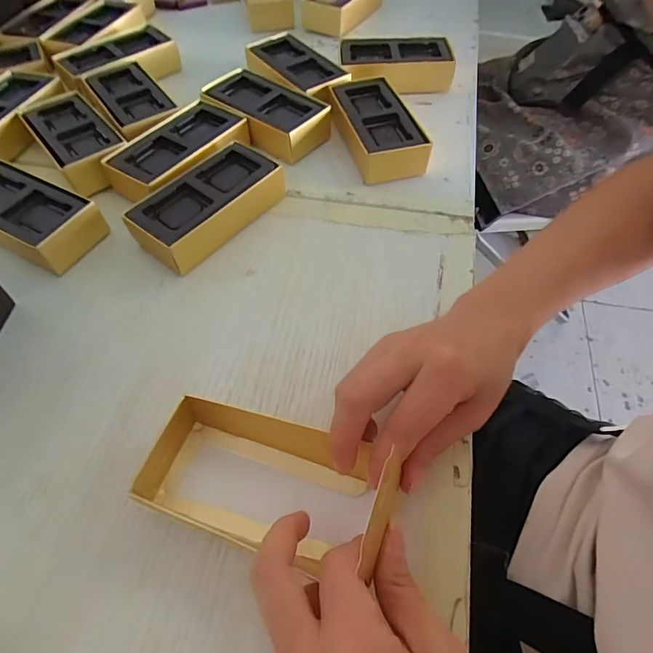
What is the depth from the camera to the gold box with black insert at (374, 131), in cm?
39.0
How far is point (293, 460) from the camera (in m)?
0.213
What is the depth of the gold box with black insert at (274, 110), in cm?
40.6
